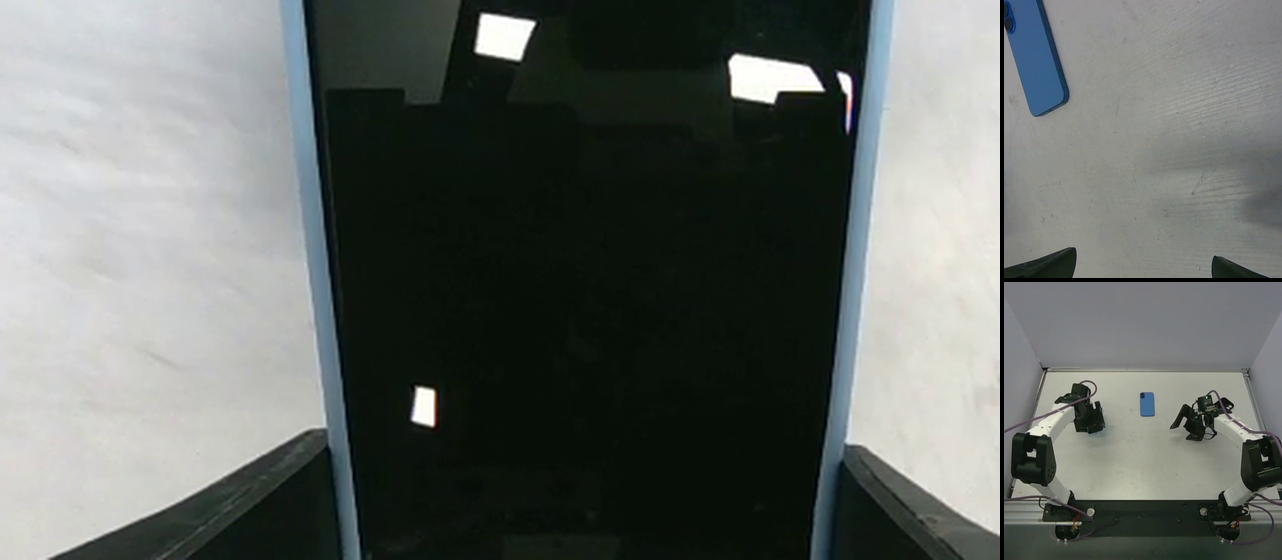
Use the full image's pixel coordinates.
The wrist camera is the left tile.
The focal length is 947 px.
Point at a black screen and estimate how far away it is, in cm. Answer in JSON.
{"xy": [585, 197], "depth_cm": 11.6}
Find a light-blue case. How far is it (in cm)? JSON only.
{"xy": [300, 125], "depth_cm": 11.3}
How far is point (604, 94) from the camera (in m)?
0.112
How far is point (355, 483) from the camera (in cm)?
12.8
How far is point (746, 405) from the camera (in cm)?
12.5
